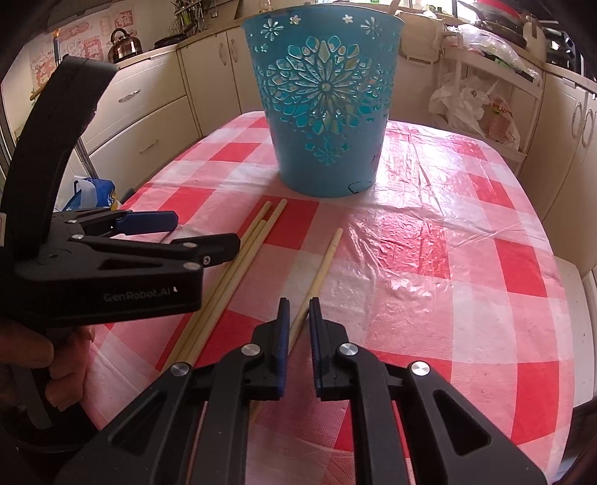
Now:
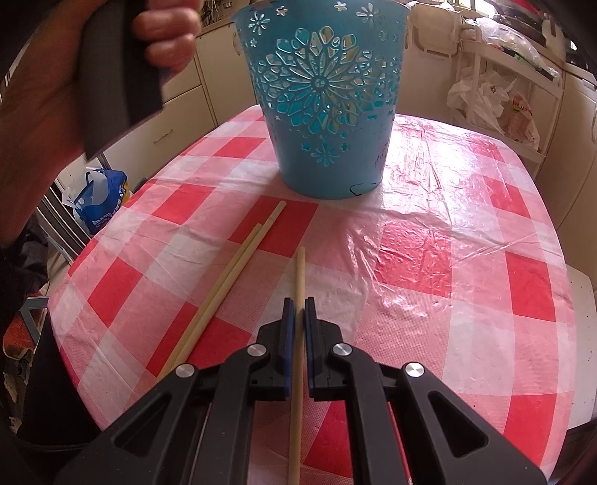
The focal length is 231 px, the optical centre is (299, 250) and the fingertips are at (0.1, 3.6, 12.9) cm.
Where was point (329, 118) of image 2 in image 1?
[333, 120]
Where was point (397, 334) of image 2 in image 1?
[407, 313]
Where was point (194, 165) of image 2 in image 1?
[191, 168]
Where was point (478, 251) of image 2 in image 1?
[469, 238]
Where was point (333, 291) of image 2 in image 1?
[343, 278]
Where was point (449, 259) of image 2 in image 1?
[444, 246]
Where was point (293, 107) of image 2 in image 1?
[299, 109]
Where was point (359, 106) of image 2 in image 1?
[360, 109]
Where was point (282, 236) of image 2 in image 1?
[287, 231]
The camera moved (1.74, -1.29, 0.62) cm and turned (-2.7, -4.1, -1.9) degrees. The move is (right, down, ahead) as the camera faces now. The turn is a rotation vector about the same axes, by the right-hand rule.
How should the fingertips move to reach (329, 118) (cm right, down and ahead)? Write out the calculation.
Same point in image 1: (333, 120)
Lens distortion: too large to triangulate
Estimated depth ≈ 13.1 cm
Right of the camera ≈ 1.9 cm
Down from the camera ≈ -8.6 cm
From the fingertips = (right, down, depth) - fingertips = (1.9, -8.6, 13.1) - (0.1, 3.6, 12.9) = (1.8, -12.2, 0.2) cm
Would closing now pinch that exact spot? no
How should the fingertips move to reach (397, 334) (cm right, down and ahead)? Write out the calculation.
Same point in image 1: (407, 313)
Lens distortion: large, but it has little effect on this depth
Corrected for the turn = (407, 313) rotated by (2.7, 4.1, 1.9) degrees = (424, 307)
Parallax in x = 424 - 397 = 27 px
Pixels from centre = 424 - 299 = 125 px
Depth = (focal length * move right - pixels from centre * move ahead) / parallax = (231 * 1.74 - 125 * 0.62) / 27 = (401.94 - 77.5) / 27 = 324.44 / 27 = 12.0 cm
Right of the camera ≈ 5.7 cm
Down from the camera ≈ 4.9 cm
From the fingertips = (right, down, depth) - fingertips = (5.7, 4.9, 12.0) - (0.1, 3.6, 12.9) = (5.6, 1.3, -0.9) cm
Would closing now pinch that exact spot? no
